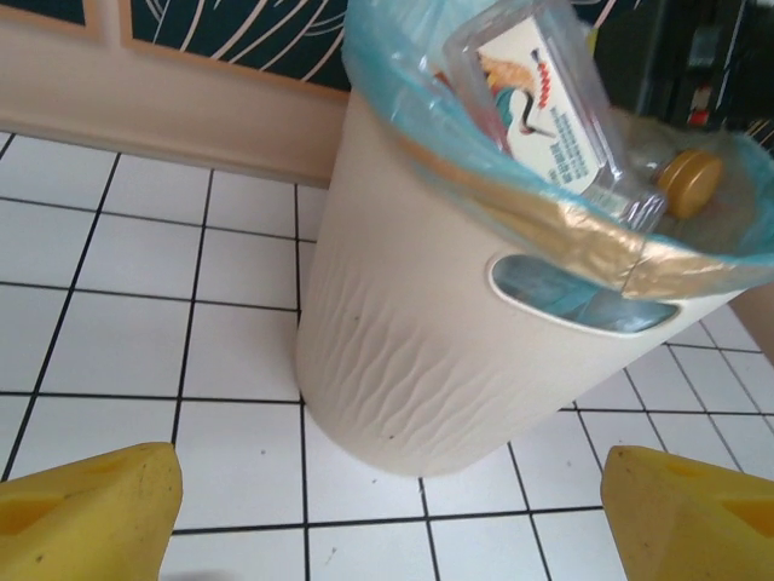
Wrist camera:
To centre the yellow cap located at x=689, y=182 in the next shot, should the wrist yaw left or right?
right

Which side edge, right or left, would the yellow cap located at x=689, y=182 leave the frame through if it took the longest horizontal path out?
left

